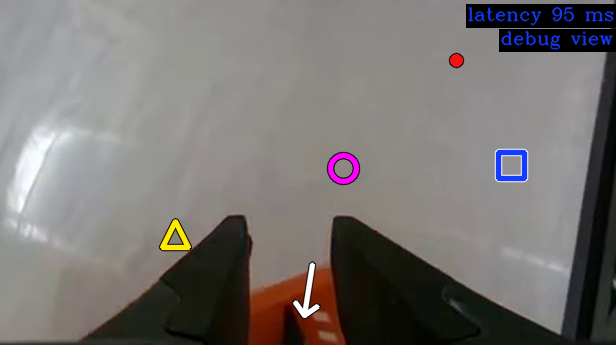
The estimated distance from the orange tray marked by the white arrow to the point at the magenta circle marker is 56 millimetres.
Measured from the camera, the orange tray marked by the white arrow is 170 millimetres away.
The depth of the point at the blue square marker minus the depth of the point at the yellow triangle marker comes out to 41 millimetres.
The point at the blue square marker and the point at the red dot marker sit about 48 millimetres from each other.
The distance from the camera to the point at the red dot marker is 217 millimetres.
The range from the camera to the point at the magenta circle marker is 194 millimetres.
